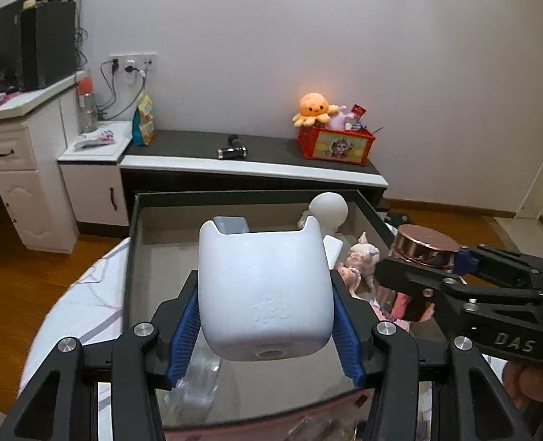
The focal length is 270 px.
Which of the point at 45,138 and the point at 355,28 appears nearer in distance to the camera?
the point at 45,138

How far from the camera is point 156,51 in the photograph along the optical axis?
95.8 cm

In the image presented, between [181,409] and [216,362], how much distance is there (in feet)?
0.168

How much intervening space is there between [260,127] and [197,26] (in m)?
0.580

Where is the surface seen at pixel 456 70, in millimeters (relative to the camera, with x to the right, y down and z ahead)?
(1105, -855, 1145)

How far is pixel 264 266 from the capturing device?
9.0 centimetres

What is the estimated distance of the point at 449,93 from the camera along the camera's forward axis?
48.89 inches

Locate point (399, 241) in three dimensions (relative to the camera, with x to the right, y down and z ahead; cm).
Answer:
(7.5, 1.3, 14.8)

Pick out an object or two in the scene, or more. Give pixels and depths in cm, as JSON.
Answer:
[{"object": "white cat-eared box", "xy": [264, 291], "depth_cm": 8.5}, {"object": "dark-rimmed tray", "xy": [224, 197], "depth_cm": 29.6}]

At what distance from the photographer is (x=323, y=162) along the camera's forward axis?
1.188m

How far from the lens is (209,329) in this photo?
8.5cm

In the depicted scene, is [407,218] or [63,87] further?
[407,218]

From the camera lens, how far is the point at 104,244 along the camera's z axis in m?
1.101

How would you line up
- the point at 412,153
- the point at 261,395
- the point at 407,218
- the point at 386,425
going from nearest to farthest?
the point at 386,425
the point at 261,395
the point at 412,153
the point at 407,218

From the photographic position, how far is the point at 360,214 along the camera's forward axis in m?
0.342

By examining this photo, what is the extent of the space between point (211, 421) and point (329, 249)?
19.5 cm

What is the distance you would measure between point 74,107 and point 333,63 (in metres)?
1.209

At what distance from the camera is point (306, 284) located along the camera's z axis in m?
0.086
